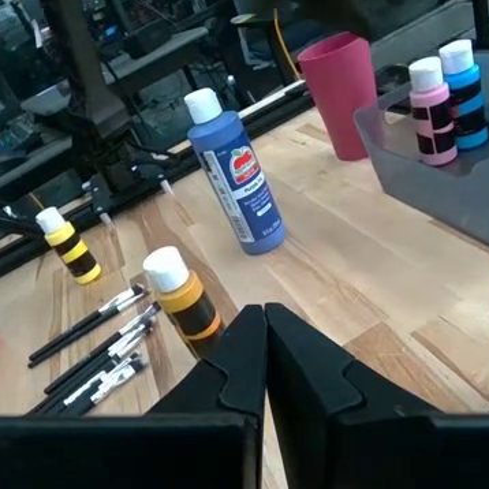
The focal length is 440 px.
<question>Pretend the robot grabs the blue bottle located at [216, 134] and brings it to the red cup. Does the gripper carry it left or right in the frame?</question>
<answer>Right.</answer>
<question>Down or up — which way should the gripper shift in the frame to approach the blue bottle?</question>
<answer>Up.</answer>
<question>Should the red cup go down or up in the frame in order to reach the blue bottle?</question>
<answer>Down.</answer>
